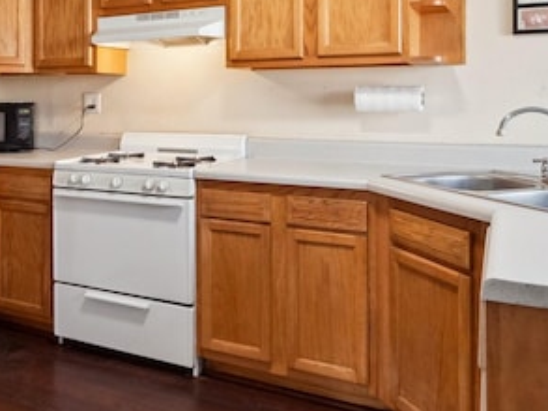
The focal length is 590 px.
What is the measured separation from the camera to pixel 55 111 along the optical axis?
136 inches

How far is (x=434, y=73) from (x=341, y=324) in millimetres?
1189

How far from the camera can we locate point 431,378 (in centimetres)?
212

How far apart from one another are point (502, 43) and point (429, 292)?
119 centimetres

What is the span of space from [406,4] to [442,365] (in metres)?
1.36

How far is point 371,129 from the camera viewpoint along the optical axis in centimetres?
284

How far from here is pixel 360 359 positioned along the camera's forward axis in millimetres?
2387

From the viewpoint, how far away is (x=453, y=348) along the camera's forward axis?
2.00 meters

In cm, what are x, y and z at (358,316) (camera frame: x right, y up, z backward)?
(30, -40, -236)

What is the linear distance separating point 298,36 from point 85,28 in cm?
120

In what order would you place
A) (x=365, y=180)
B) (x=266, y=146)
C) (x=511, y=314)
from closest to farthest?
(x=511, y=314)
(x=365, y=180)
(x=266, y=146)

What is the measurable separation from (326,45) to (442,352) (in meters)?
1.28

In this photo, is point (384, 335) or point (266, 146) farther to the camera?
point (266, 146)

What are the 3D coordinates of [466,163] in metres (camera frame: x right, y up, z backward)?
(0.81, 0.20, -2.66)

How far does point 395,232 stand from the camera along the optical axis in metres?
2.22

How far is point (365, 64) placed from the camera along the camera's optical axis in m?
2.53

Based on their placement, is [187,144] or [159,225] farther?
[187,144]

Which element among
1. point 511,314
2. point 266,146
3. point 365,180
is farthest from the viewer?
point 266,146

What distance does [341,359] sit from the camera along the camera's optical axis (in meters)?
2.41

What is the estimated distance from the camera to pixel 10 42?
3037 mm

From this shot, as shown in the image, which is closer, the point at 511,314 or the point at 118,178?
the point at 511,314

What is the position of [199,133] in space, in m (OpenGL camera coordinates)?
(-0.41, 0.39, -3.11)

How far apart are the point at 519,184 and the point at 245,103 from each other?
1319 millimetres
